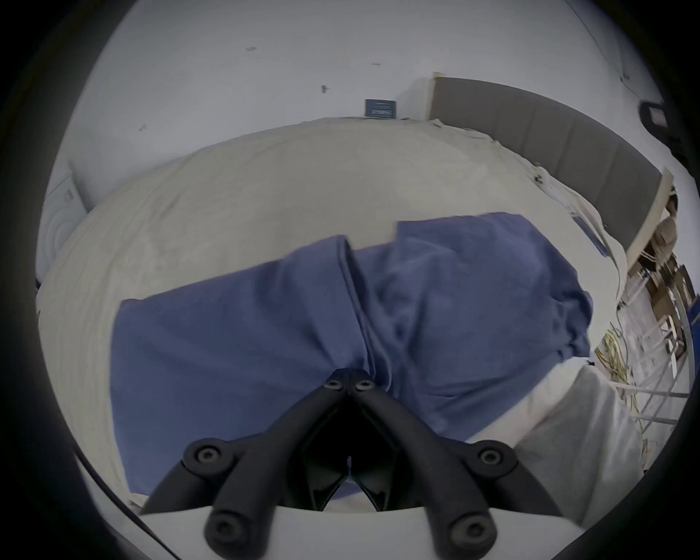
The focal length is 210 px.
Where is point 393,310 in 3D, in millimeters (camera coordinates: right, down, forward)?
(30, 21, 140)

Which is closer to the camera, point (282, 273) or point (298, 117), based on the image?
point (282, 273)

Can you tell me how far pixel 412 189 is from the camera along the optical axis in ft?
0.879

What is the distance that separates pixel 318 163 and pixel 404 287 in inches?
11.37

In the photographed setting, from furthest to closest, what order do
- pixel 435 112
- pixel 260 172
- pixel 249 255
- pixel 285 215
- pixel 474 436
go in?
pixel 435 112 → pixel 260 172 → pixel 285 215 → pixel 249 255 → pixel 474 436

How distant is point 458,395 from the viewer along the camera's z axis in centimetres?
10.9

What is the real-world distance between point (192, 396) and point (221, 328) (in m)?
0.055

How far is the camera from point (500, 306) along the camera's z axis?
0.149 meters

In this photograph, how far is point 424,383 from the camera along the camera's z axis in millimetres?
113

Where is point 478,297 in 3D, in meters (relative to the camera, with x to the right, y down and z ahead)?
(0.108, 0.014, 0.153)

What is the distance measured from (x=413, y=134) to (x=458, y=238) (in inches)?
20.38

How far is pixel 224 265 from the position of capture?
169 mm

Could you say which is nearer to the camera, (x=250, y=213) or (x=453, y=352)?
(x=453, y=352)

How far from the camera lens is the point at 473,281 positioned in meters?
0.163

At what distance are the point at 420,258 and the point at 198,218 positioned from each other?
0.906 feet

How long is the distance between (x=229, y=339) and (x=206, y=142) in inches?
44.55

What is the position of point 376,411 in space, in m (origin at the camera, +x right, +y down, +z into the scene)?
(0.010, 0.050, 0.068)

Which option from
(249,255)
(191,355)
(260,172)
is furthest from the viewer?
(260,172)

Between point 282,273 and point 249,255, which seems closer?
point 282,273

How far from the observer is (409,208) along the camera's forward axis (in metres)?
0.236

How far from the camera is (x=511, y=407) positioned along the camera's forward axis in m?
0.099

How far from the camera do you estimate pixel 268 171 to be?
1.000 ft

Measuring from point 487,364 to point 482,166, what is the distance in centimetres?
45.1
